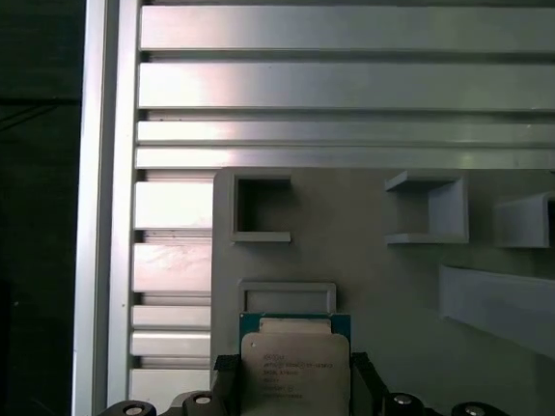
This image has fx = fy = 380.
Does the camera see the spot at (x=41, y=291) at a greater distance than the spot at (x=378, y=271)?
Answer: yes
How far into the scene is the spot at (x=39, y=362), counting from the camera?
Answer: The spot at (x=39, y=362) has a depth from the camera of 1046 millimeters.
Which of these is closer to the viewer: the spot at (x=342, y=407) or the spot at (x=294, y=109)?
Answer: Weighing the spot at (x=342, y=407) against the spot at (x=294, y=109) for camera distance, the nearer is the spot at (x=342, y=407).
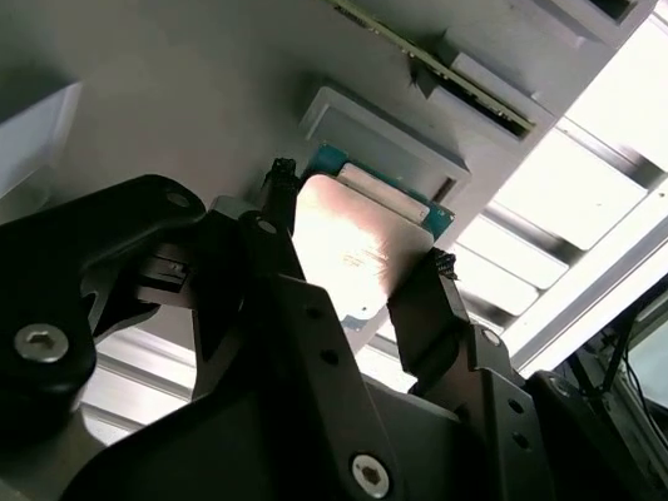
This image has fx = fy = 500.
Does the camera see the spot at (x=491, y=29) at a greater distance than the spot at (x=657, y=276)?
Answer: no
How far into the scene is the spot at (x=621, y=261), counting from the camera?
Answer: The spot at (x=621, y=261) has a depth from the camera of 205 millimeters.
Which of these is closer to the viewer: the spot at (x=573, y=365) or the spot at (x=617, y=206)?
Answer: Weighing the spot at (x=573, y=365) against the spot at (x=617, y=206) for camera distance, the nearer is the spot at (x=617, y=206).
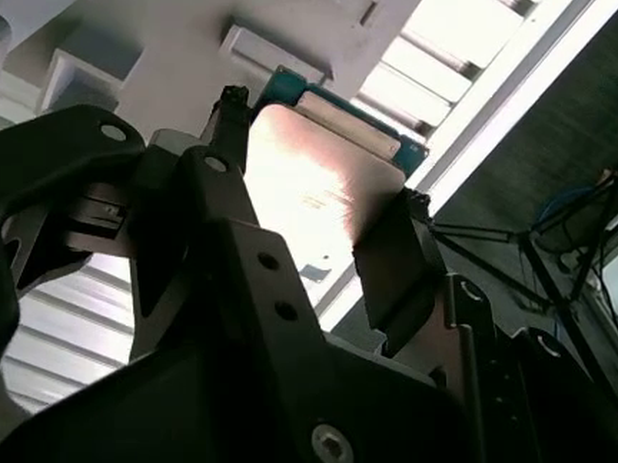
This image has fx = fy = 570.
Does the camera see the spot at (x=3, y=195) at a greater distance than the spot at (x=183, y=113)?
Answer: no
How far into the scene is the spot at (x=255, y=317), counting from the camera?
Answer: The spot at (x=255, y=317) has a depth from the camera of 74 millimeters.
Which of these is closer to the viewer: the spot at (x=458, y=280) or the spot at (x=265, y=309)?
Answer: Weighing the spot at (x=458, y=280) against the spot at (x=265, y=309) for camera distance, the nearer is the spot at (x=265, y=309).
